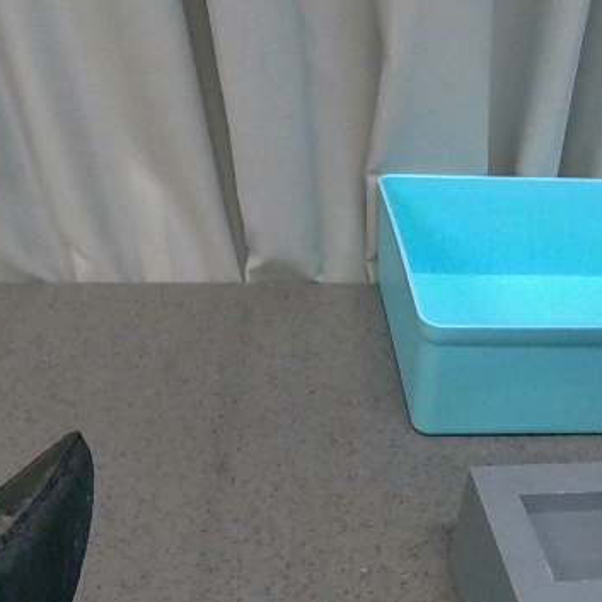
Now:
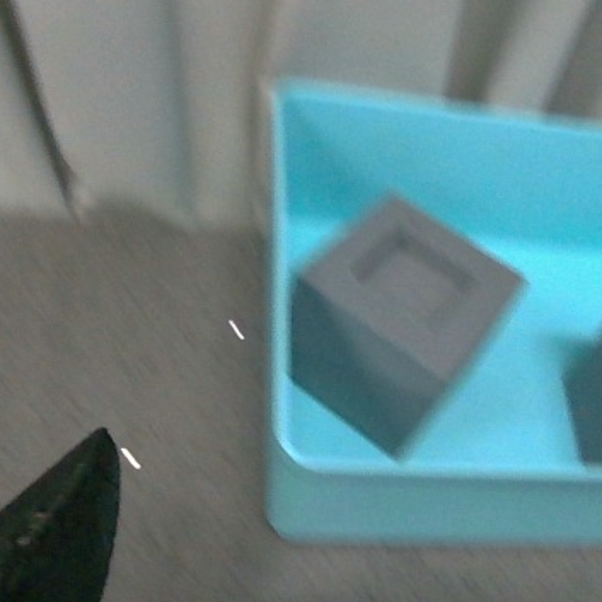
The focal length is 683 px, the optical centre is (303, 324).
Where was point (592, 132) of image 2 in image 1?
[598, 182]
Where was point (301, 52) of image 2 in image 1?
[394, 148]
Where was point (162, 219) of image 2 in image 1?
[306, 276]
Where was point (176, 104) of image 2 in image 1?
[316, 192]
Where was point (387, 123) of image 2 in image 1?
[455, 190]
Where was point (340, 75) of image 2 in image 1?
[420, 161]
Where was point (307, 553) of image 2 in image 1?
[439, 443]
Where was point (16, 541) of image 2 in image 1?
on the gripper
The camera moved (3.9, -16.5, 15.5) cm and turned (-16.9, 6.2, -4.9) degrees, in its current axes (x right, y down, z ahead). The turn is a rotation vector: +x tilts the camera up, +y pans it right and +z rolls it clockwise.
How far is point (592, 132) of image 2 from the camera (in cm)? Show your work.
In image 1: (598, 182)
Lens distortion: small
Corrected for the turn = (598, 182) rotated by (16.9, -6.2, 4.9) degrees = (560, -11)
Shift in y = -11 − 132 = -143 px
Pixels from centre = -11 − 324 = -335 px
Depth = (focal length × move down − pixels from centre × move ahead) ÷ shift = (683 × (-16.5) − (-335) × 15.5) ÷ (-143) = (-11269.5 − (-5192.5)) ÷ (-143) = -6077 ÷ (-143) = 42.5 cm
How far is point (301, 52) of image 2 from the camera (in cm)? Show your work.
In image 1: (394, 148)
Lens distortion: small
Corrected for the turn = (394, 148) rotated by (16.9, -6.2, 4.9) degrees = (352, -82)
Shift in y = -82 − 52 = -134 px
Pixels from centre = -82 − 324 = -406 px
Depth = (focal length × move down − pixels from centre × move ahead) ÷ shift = (683 × (-16.5) − (-406) × 15.5) ÷ (-134) = (-11269.5 − (-6293)) ÷ (-134) = -4976.5 ÷ (-134) = 37.1 cm
